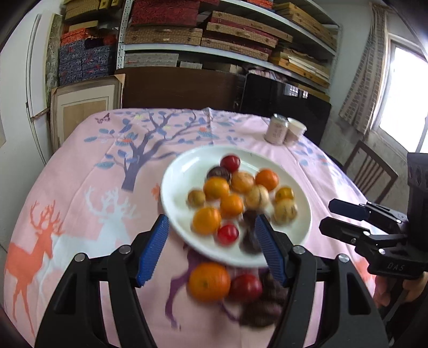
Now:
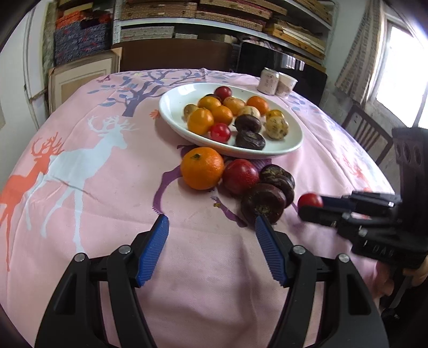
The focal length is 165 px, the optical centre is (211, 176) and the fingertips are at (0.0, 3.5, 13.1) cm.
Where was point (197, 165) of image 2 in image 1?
[205, 291]
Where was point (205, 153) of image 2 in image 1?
[213, 279]
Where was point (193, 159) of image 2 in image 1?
[202, 286]
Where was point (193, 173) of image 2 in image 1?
[202, 295]
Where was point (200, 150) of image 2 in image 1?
[207, 272]
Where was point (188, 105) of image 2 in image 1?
[193, 190]
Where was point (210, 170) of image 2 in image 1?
[217, 293]
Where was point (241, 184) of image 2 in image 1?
[245, 298]
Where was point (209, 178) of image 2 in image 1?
[216, 296]
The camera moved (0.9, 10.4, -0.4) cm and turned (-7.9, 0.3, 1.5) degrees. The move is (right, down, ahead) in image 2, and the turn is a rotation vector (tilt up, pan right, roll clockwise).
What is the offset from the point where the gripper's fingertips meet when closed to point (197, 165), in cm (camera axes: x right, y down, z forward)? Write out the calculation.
Match in image 1: (205, 291)
Lens distortion: too large to triangulate
Depth: about 15.4 cm
Right of the camera = (x - centre x) * depth / focal length = (197 - 211) * 15.4 / 165 = -1.3 cm
Down from the camera = (y - centre y) * depth / focal length = (165 - 176) * 15.4 / 165 = -1.0 cm
Offset = (right, down, depth) - fingertips = (-1.3, -1.0, 15.4) - (0.0, 3.5, 13.1) = (-1.3, -4.5, 2.3) cm
Would closing now pinch that exact spot? no
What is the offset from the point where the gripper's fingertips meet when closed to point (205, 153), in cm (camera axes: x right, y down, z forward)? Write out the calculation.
Match in image 1: (213, 279)
Lens distortion: too large to triangulate
Depth: about 16.0 cm
Right of the camera = (x - centre x) * depth / focal length = (205 - 211) * 16.0 / 165 = -0.6 cm
Down from the camera = (y - centre y) * depth / focal length = (153 - 176) * 16.0 / 165 = -2.2 cm
Offset = (right, down, depth) - fingertips = (-0.6, -2.2, 16.0) - (0.0, 3.5, 13.1) = (-0.6, -5.7, 2.9) cm
Would closing now pinch that exact spot? no
